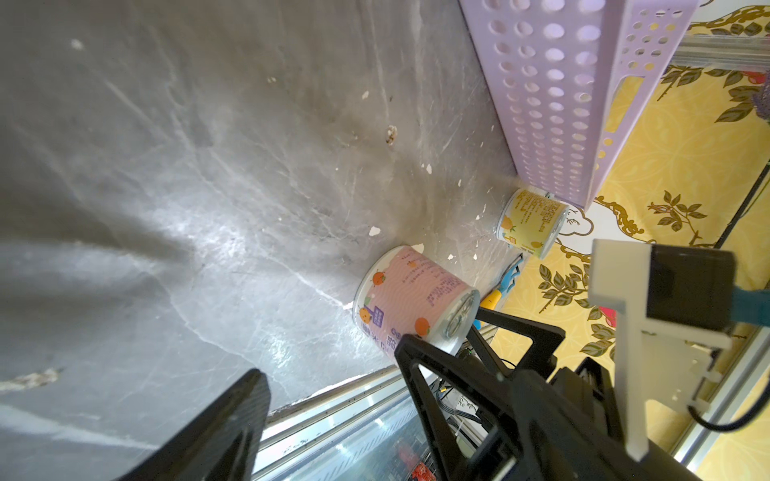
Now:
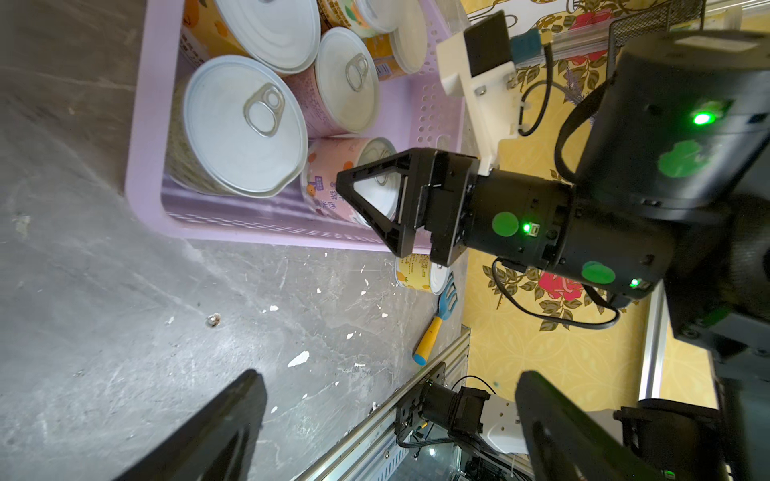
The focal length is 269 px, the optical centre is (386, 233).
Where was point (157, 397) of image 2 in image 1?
[316, 189]
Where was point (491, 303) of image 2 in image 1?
[535, 305]
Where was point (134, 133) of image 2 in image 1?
out of view
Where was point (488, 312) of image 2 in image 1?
[528, 312]
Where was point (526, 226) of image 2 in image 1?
out of view
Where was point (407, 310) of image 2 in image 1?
[486, 266]
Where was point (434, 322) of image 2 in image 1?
[493, 294]
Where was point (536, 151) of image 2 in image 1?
[657, 165]
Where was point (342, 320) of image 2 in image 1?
[455, 235]
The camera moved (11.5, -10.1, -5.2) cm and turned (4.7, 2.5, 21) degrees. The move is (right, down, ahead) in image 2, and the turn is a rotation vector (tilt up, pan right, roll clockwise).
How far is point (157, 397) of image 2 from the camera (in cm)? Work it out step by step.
Match in image 1: (316, 189)
Lens distortion: small, but non-square pixels can throw off triangulation
Estimated depth ≈ 18.5 cm
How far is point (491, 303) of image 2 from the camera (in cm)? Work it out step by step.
Match in image 1: (535, 305)
Lens distortion: small
Without the rotation = (535, 305) rotated by (-4.7, -2.5, -21) degrees = (542, 270)
Shift in x = 542 − 491 = 51 px
Pixels from centre = 542 − 386 = 156 px
Depth = (focal length × move right − pixels from centre × move ahead) ÷ shift = (269 × 11.5 − 156 × (-5.2)) ÷ 51 = (3093.5 − (-811.2)) ÷ 51 = 3904.7 ÷ 51 = 76.6 cm
